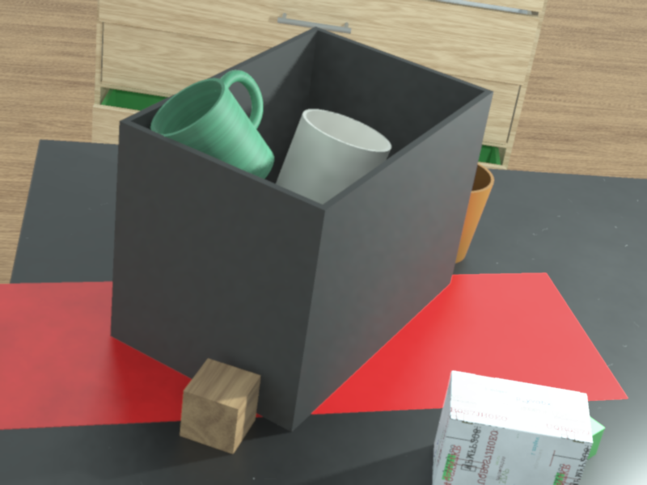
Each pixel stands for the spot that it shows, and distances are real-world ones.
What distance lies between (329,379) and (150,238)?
19.7cm

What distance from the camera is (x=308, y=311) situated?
94.5 cm

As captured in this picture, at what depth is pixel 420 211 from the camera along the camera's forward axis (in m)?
1.075

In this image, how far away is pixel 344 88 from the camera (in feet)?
3.944

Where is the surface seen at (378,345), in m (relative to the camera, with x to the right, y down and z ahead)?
(0.052, 0.097, 1.118)

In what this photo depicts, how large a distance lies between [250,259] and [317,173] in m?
0.174

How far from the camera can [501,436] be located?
931mm

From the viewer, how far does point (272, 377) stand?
997mm

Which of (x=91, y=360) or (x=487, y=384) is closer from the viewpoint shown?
(x=487, y=384)

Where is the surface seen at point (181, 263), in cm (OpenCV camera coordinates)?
(-11.9, 1.8, 100.1)

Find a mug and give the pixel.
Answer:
[219, 124]

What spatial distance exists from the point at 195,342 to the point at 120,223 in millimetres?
121

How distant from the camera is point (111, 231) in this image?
123.7 centimetres

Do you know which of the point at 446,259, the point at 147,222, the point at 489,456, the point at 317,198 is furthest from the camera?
the point at 446,259

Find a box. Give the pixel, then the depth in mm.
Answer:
[510, 434], 929 mm

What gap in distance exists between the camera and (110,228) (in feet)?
4.076

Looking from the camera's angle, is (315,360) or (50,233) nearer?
(315,360)

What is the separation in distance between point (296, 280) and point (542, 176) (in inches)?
24.12

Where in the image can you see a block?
[219, 406]

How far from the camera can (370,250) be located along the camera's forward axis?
100.7 cm
